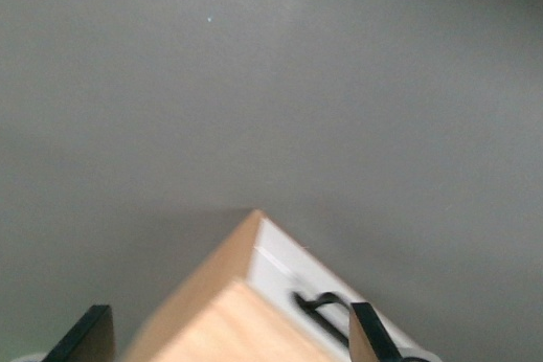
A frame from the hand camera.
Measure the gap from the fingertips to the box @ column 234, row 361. 9.3 in.
